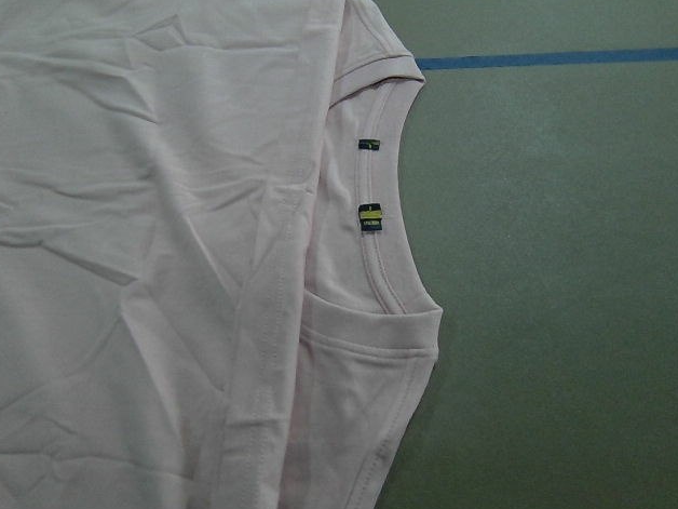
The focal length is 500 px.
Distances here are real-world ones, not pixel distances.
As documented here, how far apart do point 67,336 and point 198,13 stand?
0.25 m

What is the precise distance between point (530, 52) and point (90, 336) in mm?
308

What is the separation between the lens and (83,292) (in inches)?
10.70

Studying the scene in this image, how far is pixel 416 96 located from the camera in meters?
0.31

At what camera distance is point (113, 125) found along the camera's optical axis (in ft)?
1.07

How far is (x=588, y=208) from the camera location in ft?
0.86

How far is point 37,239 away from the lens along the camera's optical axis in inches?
11.47

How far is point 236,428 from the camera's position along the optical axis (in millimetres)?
226

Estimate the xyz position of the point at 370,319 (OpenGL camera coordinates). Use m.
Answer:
(0.016, -0.032, -0.244)

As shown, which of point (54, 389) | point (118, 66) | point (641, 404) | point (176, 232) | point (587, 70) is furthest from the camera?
point (118, 66)

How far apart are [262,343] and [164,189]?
0.385ft

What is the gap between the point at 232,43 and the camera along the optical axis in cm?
35.0

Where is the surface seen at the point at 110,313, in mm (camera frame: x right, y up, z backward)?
(-121, -31, -263)

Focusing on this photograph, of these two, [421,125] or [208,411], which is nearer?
[208,411]

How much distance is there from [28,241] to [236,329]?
0.471 ft

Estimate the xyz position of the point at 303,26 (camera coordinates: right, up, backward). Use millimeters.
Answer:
(-25, 159, -349)

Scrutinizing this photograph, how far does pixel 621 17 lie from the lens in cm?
32.1

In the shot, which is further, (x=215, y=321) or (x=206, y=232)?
(x=206, y=232)

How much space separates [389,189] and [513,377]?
0.12 metres

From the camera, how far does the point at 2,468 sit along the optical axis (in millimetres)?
233

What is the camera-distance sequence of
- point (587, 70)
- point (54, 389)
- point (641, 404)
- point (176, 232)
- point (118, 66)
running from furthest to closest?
point (118, 66), point (587, 70), point (176, 232), point (54, 389), point (641, 404)

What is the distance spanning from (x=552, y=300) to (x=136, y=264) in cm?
21.8

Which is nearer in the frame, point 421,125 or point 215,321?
point 215,321
